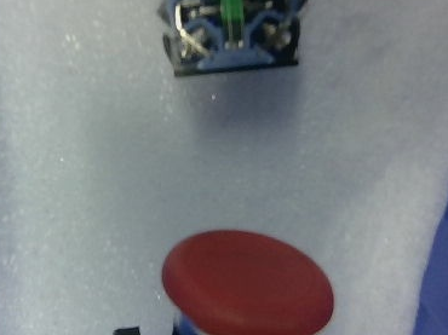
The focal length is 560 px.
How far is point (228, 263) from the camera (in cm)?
14.7
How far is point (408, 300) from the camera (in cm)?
24.5
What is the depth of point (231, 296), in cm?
13.5
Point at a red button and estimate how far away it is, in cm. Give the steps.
Position in the image: (246, 287)
Edges: (164, 268), (332, 310)
Size in the image = √((332 − 164)² + (310 − 268)²) = 173 px
True size ≈ 4.3 cm
Depth = focal length × true size / size in the image = 560 × 4.3 / 173 = 13.9 cm
